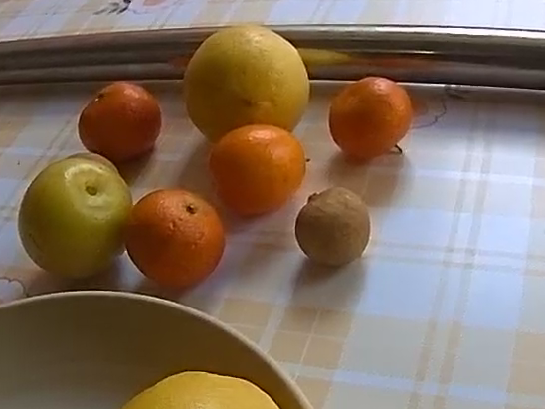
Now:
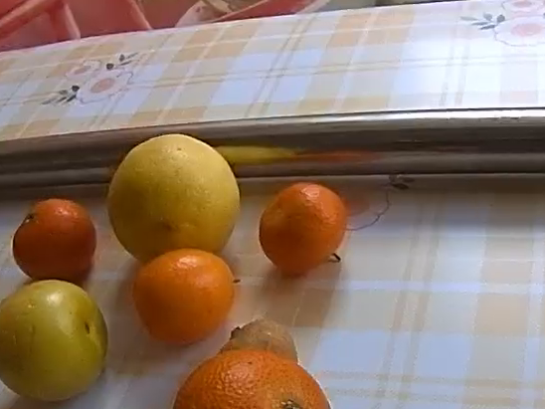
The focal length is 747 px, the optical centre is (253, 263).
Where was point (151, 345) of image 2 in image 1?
[221, 213]
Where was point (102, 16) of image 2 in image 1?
out of view
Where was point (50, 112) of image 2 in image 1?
[103, 21]
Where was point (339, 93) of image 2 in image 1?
[393, 17]
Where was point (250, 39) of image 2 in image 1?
out of view
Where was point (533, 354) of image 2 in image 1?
out of view
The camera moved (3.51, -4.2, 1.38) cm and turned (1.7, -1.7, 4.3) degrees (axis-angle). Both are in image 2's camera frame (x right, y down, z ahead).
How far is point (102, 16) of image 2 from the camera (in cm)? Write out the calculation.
In image 1: out of view, so can't triangulate
Depth by eye ≈ 90.8 cm
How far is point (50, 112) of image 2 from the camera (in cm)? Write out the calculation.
In image 1: (103, 21)
Lens distortion: too large to triangulate
Depth by eye ≈ 47.1 cm
